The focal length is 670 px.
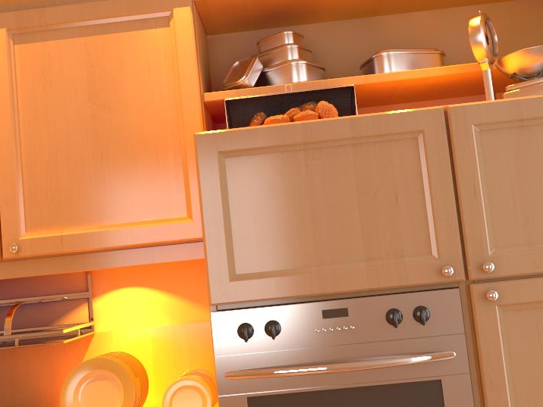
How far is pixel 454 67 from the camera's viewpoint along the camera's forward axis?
6.22 ft

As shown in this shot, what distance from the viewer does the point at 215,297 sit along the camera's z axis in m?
1.56

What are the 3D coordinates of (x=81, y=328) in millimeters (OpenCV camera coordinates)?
(-614, 405, 2161)

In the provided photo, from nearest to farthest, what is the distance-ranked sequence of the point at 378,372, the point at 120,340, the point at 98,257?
the point at 378,372 < the point at 98,257 < the point at 120,340

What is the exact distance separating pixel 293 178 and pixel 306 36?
2.66 ft

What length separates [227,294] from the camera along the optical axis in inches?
61.4

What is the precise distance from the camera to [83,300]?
2.17m

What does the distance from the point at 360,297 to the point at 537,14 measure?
1.24 meters

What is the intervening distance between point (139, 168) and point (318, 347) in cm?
72

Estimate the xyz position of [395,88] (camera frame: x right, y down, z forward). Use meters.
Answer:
(0.36, -0.34, 1.99)

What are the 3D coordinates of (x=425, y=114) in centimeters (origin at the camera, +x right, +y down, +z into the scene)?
(36, -21, 159)

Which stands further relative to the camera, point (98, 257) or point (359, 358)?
point (98, 257)

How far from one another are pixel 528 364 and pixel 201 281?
1.03m

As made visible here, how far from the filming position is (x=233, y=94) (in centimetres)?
191

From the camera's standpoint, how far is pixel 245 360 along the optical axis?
1548 mm

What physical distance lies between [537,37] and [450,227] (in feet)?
3.24

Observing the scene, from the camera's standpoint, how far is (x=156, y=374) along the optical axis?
84.1 inches

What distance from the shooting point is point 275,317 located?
155 cm

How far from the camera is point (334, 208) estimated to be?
5.19 feet

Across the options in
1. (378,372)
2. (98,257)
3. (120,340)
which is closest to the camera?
(378,372)

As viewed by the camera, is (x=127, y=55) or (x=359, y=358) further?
(x=127, y=55)

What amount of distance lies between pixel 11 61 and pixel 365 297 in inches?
47.4

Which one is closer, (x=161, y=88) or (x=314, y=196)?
(x=314, y=196)
